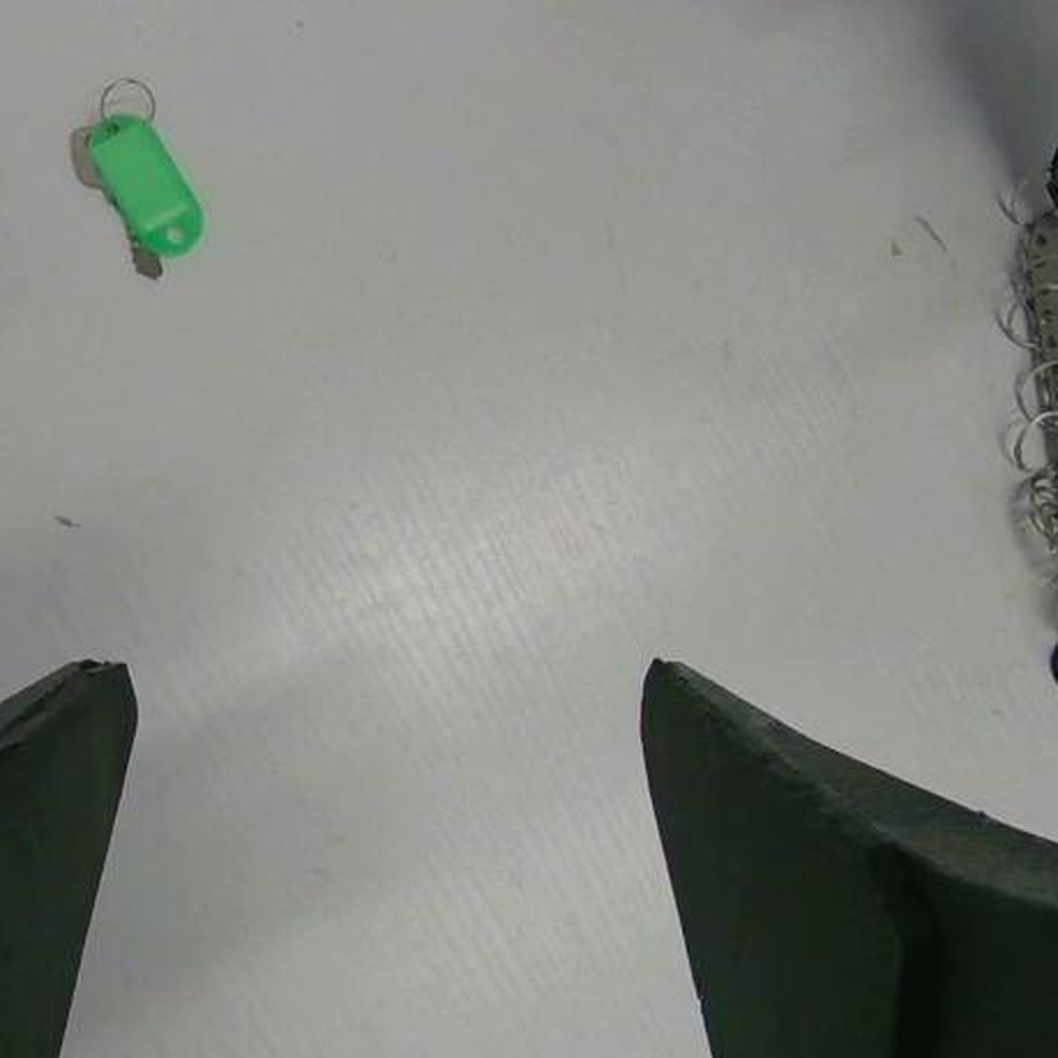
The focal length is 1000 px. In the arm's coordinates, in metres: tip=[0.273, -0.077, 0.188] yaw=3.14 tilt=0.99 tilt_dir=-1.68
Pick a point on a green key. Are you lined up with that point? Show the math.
Green key: pixel (144, 183)
Going straight down, the gripper lands at: (300, 674)
Gap right in the image ~ -0.052 m
Gap up in the image ~ 0.153 m
Image right, in the arm's axes = (cos(yaw), sin(yaw)) = (cos(3.14), sin(3.14)) = (-1.000, 0.002)
Image up, in the arm's axes = (-sin(yaw), cos(yaw)) = (-0.002, -1.000)
Move = gap right * image right + gap up * image up = -0.052 * (-1.000, 0.002) + 0.153 * (-0.002, -1.000) = (0.052, -0.153) m
Target = tip + move = (0.273, -0.077) + (0.052, -0.153) = (0.325, -0.230) m
Length of the move = sqrt(0.052**2 + (-0.153)**2) = 0.162 m
Lined up (within 0.02 m)? 0.162 >= 0.02, so no
